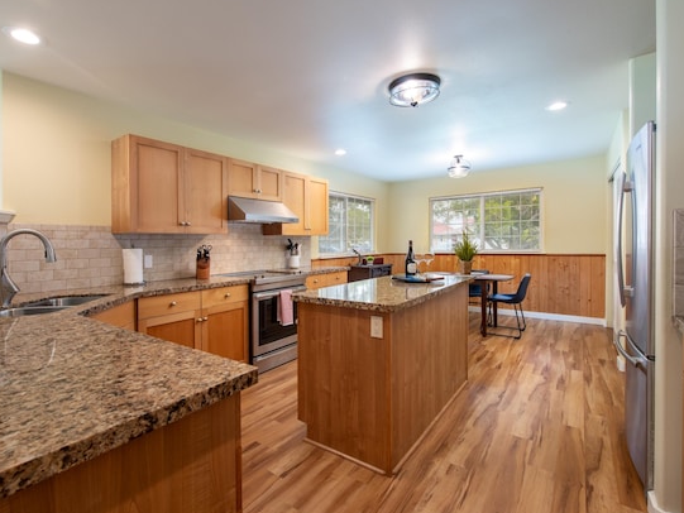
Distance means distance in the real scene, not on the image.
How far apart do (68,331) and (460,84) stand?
288 cm

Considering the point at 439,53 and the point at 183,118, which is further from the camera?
the point at 183,118

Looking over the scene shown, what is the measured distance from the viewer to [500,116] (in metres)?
3.41

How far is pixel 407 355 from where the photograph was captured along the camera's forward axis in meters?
2.04

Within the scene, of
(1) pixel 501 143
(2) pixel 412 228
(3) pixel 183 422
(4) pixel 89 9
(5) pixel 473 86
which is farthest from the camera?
(2) pixel 412 228

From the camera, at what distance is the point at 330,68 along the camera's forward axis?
2377 millimetres

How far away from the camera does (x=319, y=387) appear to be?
216 cm

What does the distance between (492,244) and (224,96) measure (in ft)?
16.2

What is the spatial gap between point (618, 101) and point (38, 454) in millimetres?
4204

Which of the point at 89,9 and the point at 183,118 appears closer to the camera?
the point at 89,9

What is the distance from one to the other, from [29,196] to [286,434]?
2505 millimetres

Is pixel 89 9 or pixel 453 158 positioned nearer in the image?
pixel 89 9

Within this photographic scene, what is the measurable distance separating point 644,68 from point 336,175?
3.82m

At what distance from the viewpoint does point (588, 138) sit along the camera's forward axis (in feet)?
13.9

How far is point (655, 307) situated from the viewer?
1.65 meters

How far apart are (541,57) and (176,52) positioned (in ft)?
7.73

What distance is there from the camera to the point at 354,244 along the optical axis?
241 inches

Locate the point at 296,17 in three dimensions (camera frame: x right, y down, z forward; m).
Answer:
(-0.25, -1.28, 1.83)

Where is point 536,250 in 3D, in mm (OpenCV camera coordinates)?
(3067, -92, 5683)

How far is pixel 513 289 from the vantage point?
18.9ft

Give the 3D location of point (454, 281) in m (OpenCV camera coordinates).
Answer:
(0.87, 0.19, 2.76)

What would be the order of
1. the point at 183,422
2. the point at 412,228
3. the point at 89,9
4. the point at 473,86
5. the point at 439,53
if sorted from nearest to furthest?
the point at 183,422 < the point at 89,9 < the point at 439,53 < the point at 473,86 < the point at 412,228

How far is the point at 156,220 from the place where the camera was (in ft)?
9.37
